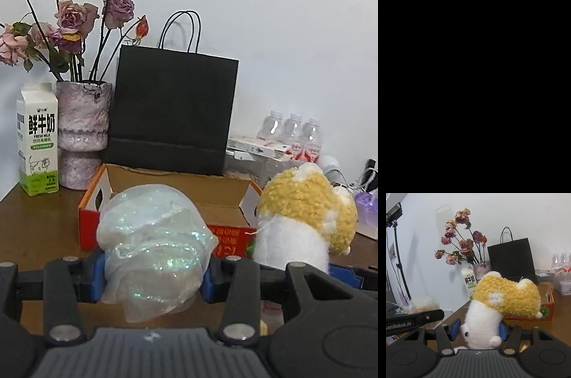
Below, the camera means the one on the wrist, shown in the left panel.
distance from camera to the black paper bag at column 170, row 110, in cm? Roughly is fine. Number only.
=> 62
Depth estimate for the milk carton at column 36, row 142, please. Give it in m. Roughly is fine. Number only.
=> 0.57
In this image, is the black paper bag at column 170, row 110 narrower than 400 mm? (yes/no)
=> yes
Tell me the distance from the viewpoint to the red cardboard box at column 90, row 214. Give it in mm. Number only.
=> 420
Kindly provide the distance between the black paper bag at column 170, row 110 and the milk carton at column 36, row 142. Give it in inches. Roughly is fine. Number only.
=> 11
